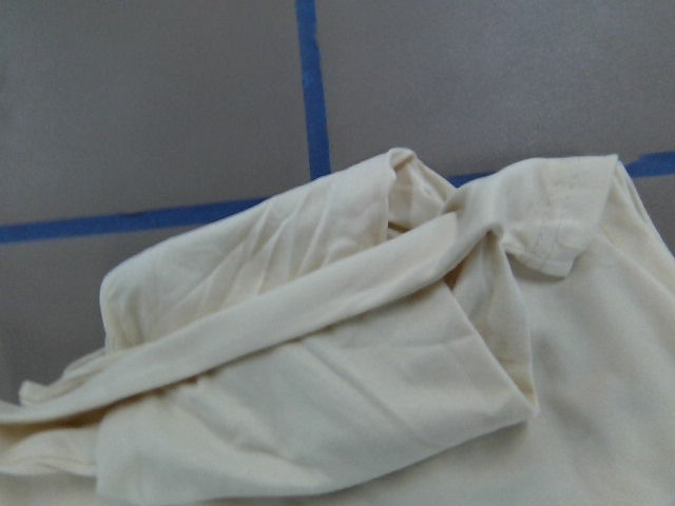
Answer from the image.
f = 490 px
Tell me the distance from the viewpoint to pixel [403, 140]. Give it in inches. 8.7 inches.
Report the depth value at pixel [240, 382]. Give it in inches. 7.3 inches.
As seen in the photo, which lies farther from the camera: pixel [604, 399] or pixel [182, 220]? Pixel [182, 220].
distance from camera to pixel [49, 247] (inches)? 9.5 inches.
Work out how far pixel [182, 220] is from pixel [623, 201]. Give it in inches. 7.5 inches.
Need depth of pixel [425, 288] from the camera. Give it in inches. 7.1 inches.
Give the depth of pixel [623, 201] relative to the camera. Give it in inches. 7.6 inches.
